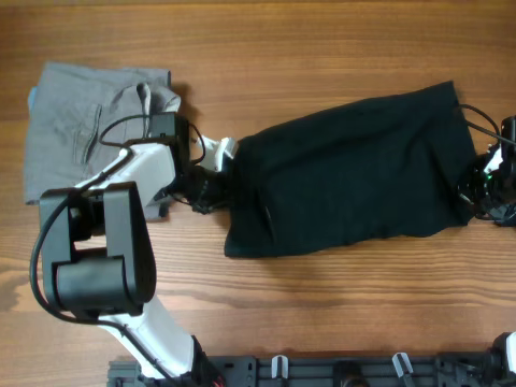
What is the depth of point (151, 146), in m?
0.664
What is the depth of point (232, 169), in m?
0.829
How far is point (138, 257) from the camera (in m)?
0.488
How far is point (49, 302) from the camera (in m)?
0.481
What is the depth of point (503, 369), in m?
0.694
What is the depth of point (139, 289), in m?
0.482
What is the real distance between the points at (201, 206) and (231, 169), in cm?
9.0
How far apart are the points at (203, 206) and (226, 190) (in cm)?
5.9
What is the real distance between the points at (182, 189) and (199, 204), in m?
0.085
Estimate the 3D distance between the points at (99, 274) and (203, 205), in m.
0.377
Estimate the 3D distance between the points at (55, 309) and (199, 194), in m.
0.342
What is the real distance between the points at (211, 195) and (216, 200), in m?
0.018
